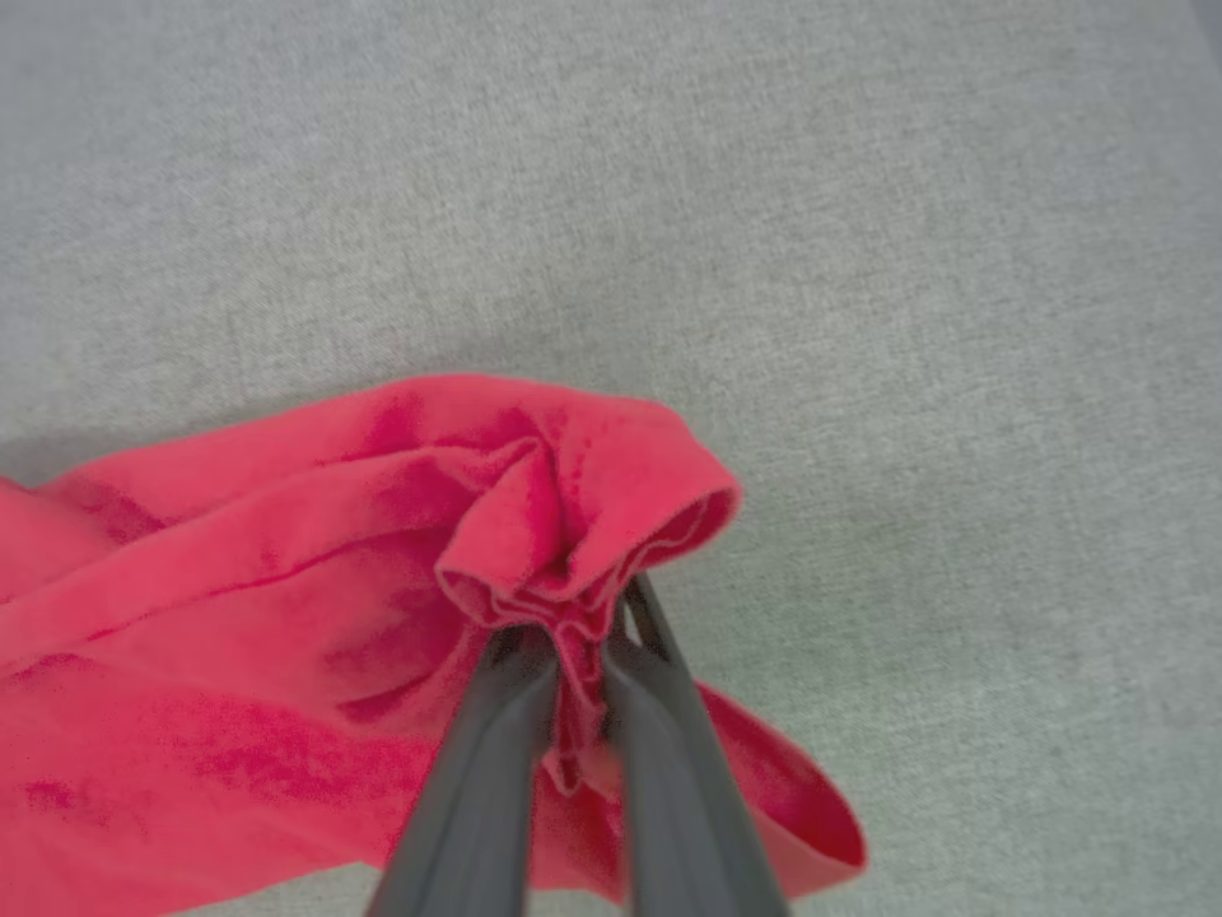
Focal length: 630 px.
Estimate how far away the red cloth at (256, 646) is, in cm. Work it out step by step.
Actual span ≈ 12.5 cm
Opposite edges: (217, 430), (299, 875)
Apparent span = sqrt((299 - 217)^2 + (875 - 430)^2) = 452 px
Distance = focal length * actual span / apparent span = 630 * 12.5 / 452 = 17.4 cm
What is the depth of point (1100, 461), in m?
0.16
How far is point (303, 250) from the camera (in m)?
0.20
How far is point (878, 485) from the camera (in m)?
0.17
